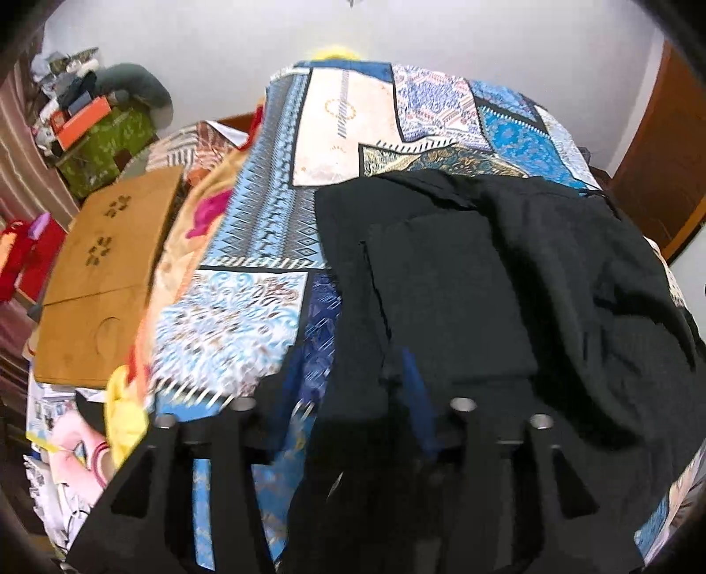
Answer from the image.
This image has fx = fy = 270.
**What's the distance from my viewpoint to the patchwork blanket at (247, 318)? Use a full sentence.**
The distance between the lens and the patchwork blanket at (247, 318) is 8 in.

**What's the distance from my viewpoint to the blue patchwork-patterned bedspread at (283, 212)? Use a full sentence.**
The distance between the lens and the blue patchwork-patterned bedspread at (283, 212) is 12 in.

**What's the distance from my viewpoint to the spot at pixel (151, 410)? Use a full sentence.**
The distance between the lens and the spot at pixel (151, 410) is 6 in.

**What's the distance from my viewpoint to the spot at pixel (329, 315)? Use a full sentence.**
The distance between the lens and the spot at pixel (329, 315) is 9 in.

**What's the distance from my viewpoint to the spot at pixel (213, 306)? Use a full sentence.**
The distance between the lens and the spot at pixel (213, 306) is 9 in.

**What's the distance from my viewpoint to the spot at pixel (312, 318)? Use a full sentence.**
The distance between the lens and the spot at pixel (312, 318) is 9 in.

